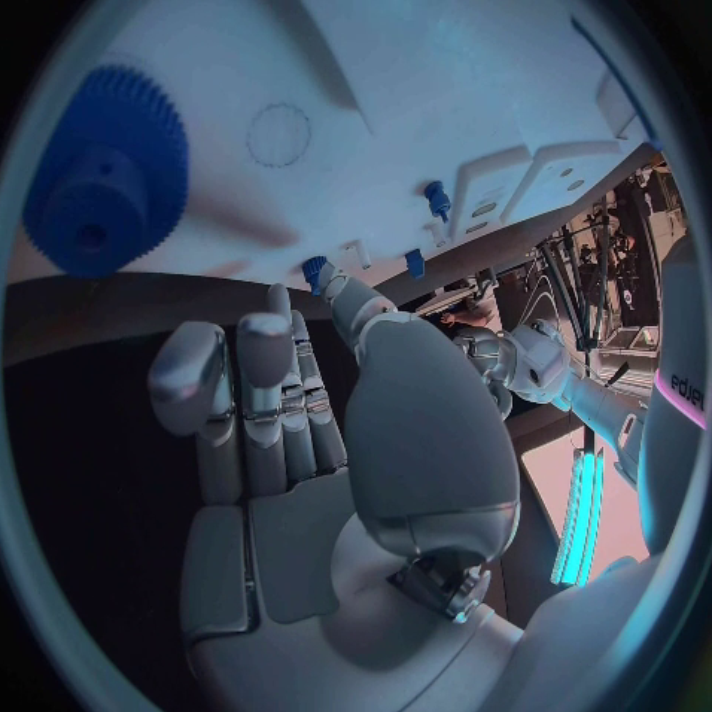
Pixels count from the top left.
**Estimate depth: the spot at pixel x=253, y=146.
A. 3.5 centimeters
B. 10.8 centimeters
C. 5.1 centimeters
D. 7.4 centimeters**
C

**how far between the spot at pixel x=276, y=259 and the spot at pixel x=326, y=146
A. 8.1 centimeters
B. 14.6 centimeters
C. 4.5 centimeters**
A

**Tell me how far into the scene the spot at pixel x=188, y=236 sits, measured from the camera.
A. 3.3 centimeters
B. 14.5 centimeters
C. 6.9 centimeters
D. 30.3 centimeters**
C

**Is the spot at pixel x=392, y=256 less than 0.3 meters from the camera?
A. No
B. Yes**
B

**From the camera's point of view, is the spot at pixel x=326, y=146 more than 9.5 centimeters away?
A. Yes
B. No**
B

